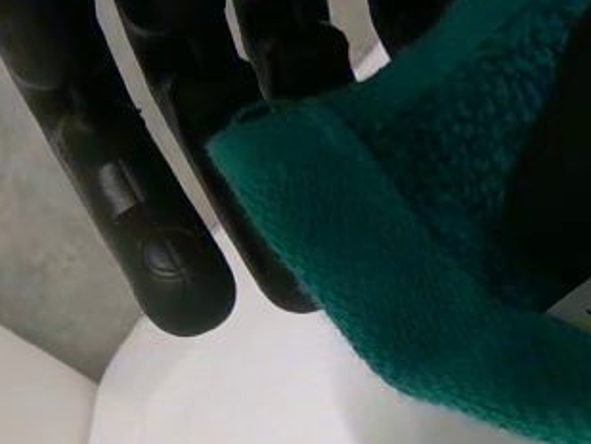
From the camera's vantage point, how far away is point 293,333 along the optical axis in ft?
1.085

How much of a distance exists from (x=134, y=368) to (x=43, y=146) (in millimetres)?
165

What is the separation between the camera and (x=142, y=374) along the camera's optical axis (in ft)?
1.577

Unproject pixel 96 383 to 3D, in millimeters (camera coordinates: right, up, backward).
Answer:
(-153, -126, -589)

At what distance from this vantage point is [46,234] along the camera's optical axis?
1.842ft

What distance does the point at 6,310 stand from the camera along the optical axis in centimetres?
57.0

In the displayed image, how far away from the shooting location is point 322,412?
260mm

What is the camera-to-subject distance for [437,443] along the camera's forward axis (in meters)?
0.195

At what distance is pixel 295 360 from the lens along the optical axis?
0.309 metres

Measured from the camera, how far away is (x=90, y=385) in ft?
1.850

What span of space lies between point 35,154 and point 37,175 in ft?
0.047

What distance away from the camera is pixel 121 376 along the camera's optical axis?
1.720 feet

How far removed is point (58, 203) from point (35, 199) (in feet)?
0.049

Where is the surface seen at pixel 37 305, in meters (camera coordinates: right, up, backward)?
(-0.189, -0.063, -0.574)

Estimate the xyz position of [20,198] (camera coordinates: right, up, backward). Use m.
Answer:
(-0.190, 0.015, -0.552)
